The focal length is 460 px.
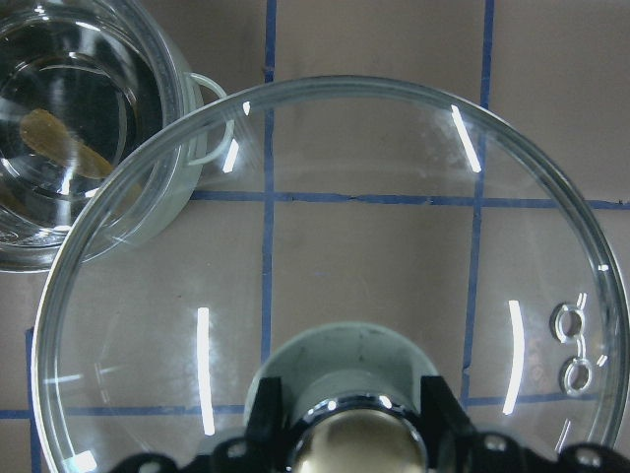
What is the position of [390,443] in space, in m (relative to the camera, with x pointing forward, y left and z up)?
(0.126, -0.020, -0.057)

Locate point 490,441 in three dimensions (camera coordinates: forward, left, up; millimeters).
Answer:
(110, -42, -49)

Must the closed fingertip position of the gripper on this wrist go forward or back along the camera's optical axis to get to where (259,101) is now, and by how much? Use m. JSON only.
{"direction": "forward", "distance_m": 0.028}

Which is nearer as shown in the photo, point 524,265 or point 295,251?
point 295,251

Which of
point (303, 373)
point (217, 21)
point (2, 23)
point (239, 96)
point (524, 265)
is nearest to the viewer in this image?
point (303, 373)

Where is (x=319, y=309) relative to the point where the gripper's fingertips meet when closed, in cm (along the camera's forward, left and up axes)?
(35.2, 0.9, -2.4)

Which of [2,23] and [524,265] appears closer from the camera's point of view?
[2,23]

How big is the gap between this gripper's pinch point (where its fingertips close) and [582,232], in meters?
0.126

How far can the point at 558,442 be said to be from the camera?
532 millimetres

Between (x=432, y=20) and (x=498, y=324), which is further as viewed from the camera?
(x=498, y=324)

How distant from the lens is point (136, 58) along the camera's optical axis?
40.8cm

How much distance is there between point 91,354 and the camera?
1.558 ft

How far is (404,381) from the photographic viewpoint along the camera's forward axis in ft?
0.501

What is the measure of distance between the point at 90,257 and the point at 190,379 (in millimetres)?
331

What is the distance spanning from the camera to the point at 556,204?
20.1 cm

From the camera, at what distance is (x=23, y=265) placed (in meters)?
0.347

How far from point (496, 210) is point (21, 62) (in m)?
0.500

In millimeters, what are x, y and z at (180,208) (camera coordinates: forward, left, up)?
(440, 131, 27)

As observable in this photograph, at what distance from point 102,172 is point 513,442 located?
422 mm

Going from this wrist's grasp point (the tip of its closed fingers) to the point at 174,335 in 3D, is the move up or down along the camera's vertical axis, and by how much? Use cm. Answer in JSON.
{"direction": "down", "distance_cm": 4.7}

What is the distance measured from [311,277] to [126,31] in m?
0.292

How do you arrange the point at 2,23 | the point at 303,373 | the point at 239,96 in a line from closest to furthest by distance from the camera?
1. the point at 303,373
2. the point at 239,96
3. the point at 2,23

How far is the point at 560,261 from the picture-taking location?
527 millimetres

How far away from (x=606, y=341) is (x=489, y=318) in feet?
1.131

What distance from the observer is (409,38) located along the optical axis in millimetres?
490

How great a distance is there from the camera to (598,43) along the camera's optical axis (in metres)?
0.515

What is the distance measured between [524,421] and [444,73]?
418 mm
